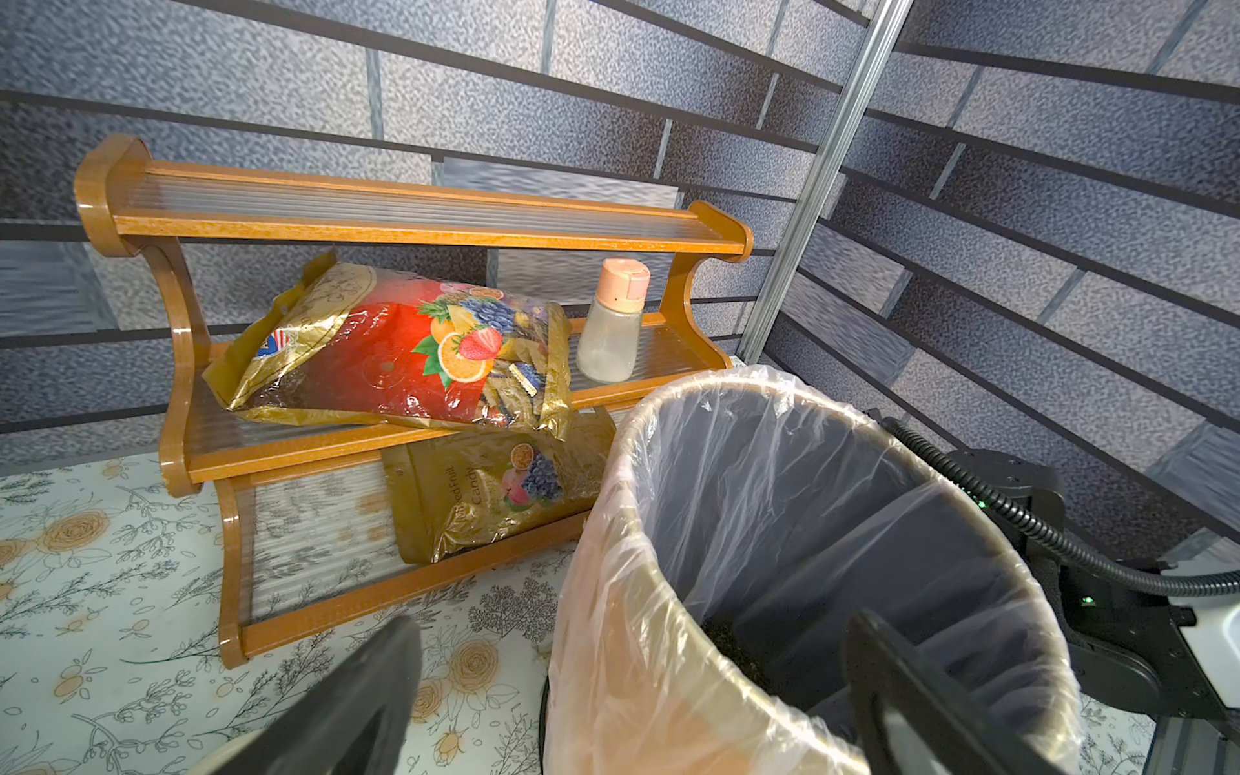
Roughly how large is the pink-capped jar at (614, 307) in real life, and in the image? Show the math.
True span ≈ 12.1 cm
Edge pixels: (601, 382), (623, 258)
Span in pixels = √((623 - 601)² + (382 - 258)²) = 126 px
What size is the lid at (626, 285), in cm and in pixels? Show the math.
True span ≈ 4.7 cm
Edge pixels: (599, 279), (647, 290)
Span in pixels = √((647 - 599)² + (290 - 279)²) = 49 px
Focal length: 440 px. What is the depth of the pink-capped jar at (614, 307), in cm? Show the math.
Depth = focal length · true span / span in pixels = 440 · 12.1 / 126 = 42.3 cm
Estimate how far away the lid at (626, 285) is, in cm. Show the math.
Depth = focal length · true span / span in pixels = 440 · 4.7 / 49 = 42.2 cm
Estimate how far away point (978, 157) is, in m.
0.61
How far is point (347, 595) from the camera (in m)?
0.37
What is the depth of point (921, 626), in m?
0.28
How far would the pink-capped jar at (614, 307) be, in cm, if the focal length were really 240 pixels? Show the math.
Depth = focal length · true span / span in pixels = 240 · 12.1 / 126 = 23.0 cm
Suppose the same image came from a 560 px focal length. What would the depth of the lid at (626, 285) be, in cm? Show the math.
Depth = focal length · true span / span in pixels = 560 · 4.7 / 49 = 53.7 cm
